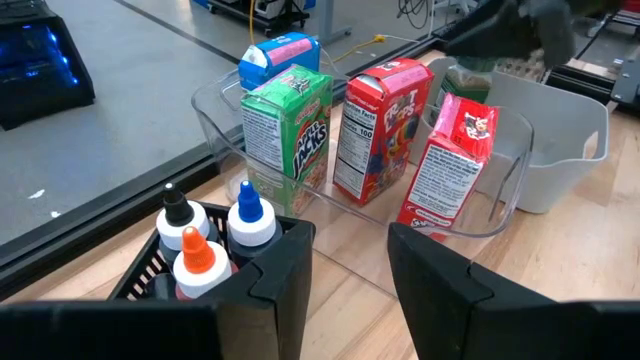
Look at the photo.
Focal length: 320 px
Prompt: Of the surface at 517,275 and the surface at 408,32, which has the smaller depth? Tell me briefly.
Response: The surface at 517,275 is nearer the lens.

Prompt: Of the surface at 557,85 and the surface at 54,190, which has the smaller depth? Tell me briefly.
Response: The surface at 557,85 is nearer the lens.

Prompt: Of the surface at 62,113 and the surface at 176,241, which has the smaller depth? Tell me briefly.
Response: The surface at 176,241 is nearer the lens.

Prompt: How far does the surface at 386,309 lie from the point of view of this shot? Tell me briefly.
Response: Approximately 254 millimetres.

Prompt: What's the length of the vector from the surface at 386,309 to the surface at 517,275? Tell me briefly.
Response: I'd say 126 millimetres.

